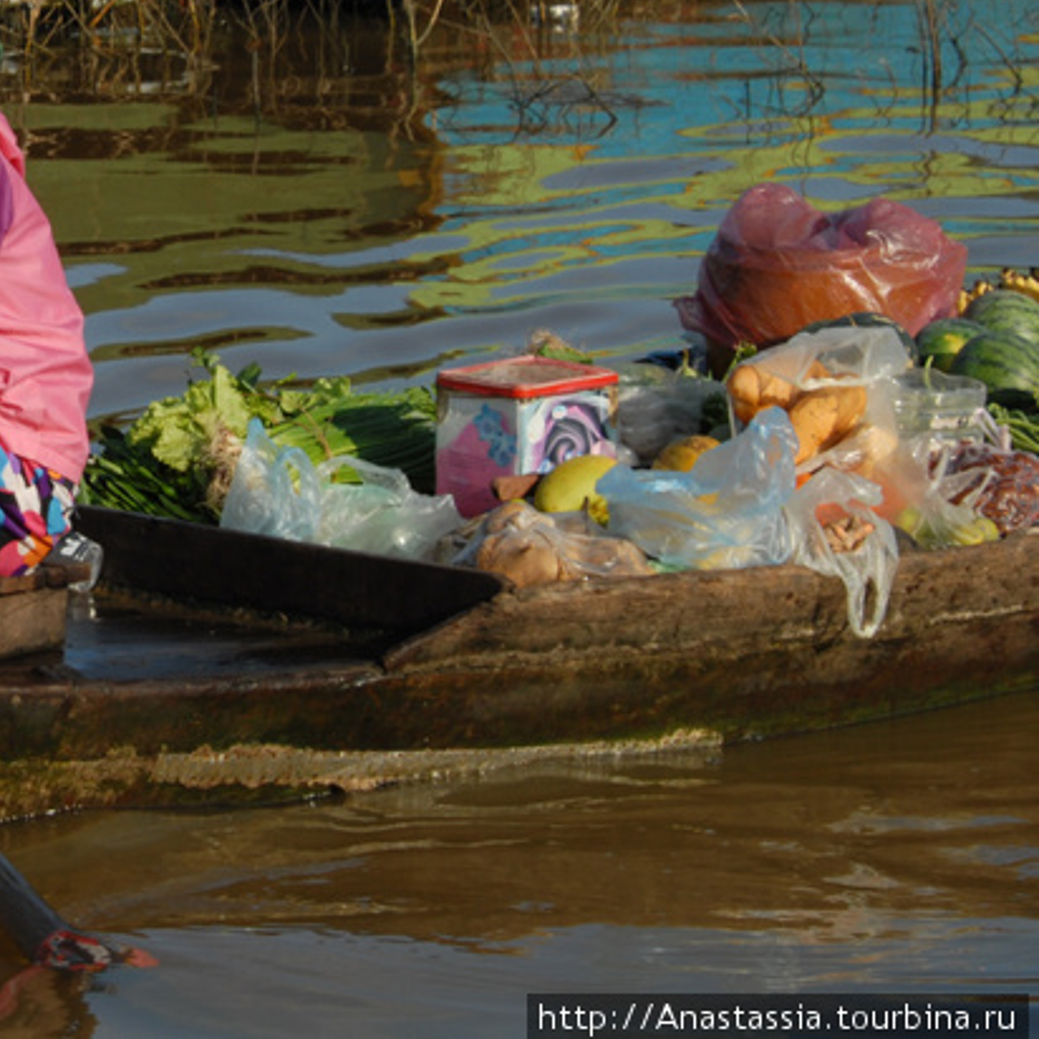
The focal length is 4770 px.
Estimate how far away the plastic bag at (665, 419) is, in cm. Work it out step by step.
Endpoints: (617, 416), (725, 417)
Real size ≈ 18.0 cm
Size in the image = √((725 − 617)² + (417 − 416)²) = 108 px
Depth = focal length × real size ÷ size in the image = 4770 × 18.0 ÷ 108 = 795.0 cm
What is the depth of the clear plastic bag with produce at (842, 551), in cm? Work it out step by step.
Endpoints: (817, 471), (875, 633)
Real size ≈ 24.6 cm
Size in the image = √((875 − 817)² + (633 − 471)²) = 172 px
Depth = focal length × real size ÷ size in the image = 4770 × 24.6 ÷ 172 = 682.2 cm
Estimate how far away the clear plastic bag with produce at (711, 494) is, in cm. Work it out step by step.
Endpoints: (598, 488), (794, 488)
Real size ≈ 28.2 cm
Size in the image = 794 − 598 = 196 px
Depth = focal length × real size ÷ size in the image = 4770 × 28.2 ÷ 196 = 686.3 cm
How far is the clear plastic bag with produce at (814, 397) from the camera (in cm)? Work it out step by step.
Endpoints: (733, 418), (909, 349)
Real size ≈ 29.8 cm
Size in the image = √((909 − 733)² + (418 − 349)²) = 189 px
Depth = focal length × real size ÷ size in the image = 4770 × 29.8 ÷ 189 = 752.1 cm
